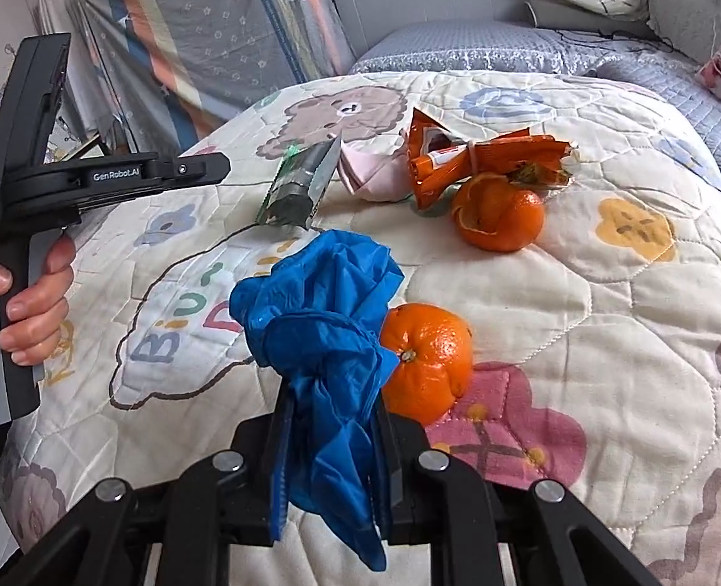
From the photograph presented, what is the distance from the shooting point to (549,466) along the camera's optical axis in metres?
0.129

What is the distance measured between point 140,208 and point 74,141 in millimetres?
2780

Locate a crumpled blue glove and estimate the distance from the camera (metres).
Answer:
(324,338), 0.106 metres

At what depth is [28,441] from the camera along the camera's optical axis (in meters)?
0.188

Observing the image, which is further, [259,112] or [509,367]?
[259,112]

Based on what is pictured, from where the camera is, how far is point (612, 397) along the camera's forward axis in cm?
13.8

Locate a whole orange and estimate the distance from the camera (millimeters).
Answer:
[426,360], 151 millimeters

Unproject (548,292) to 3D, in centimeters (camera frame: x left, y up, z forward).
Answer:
(-10.3, 0.0, 19.5)

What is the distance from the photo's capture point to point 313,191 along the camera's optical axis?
26.9cm

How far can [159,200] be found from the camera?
43.0 centimetres

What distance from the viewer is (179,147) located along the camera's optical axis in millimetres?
2240

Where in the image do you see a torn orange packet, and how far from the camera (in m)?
(476,155), 0.252 m

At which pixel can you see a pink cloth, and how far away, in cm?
[368, 171], 29.4 cm

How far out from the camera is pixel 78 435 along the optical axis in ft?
0.617

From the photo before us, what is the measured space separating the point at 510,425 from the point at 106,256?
0.411m

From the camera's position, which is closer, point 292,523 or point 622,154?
point 292,523

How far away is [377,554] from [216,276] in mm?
234

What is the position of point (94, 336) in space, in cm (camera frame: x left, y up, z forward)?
(21.5, -3.6, 26.1)

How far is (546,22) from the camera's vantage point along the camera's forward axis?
1.390 metres

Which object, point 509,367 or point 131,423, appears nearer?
point 509,367

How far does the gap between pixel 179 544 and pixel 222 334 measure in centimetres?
18.8
